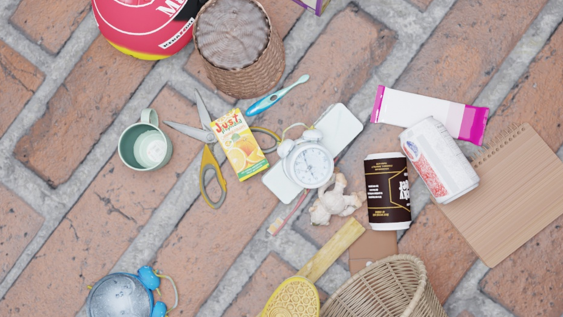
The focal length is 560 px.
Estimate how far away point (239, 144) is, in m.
0.97
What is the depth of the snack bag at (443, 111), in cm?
99.1
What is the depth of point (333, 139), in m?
0.95
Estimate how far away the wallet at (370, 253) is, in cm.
98.1
